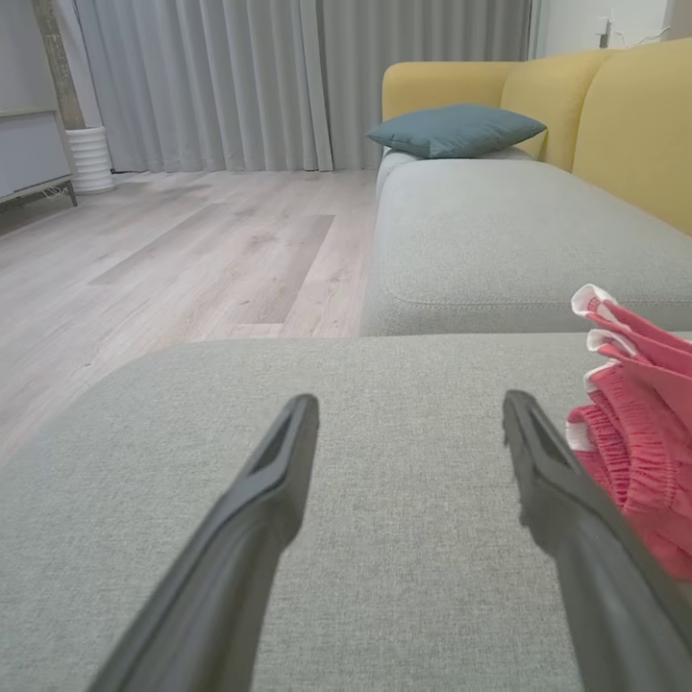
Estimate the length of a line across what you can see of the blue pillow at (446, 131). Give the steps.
Physical span ≈ 65.4 cm
Edge pixels: (367, 133), (546, 129)
Span in the image = √((546 − 367)² + (133 − 129)²) = 179 px
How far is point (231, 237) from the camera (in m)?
1.98
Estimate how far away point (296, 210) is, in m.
2.41
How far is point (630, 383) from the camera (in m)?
0.21
